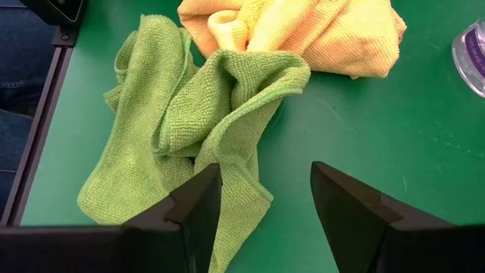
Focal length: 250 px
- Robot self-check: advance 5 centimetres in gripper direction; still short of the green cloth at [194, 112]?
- yes
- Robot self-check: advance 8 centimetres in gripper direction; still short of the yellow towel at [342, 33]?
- yes
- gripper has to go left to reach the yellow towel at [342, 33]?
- no
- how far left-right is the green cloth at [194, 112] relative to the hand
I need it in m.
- 0.041 metres to the left
